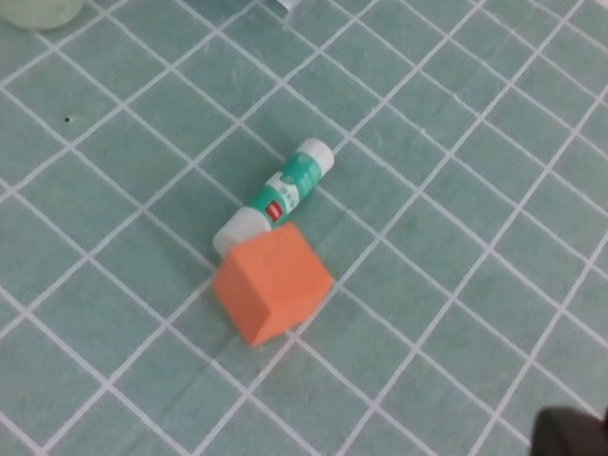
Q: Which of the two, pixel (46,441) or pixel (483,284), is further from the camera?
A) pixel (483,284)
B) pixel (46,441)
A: A
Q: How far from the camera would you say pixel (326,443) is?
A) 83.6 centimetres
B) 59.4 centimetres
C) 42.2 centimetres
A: C
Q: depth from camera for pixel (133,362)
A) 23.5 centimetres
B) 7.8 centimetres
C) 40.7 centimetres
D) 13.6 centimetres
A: C
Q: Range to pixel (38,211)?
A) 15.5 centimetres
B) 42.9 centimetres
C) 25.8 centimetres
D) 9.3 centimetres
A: B
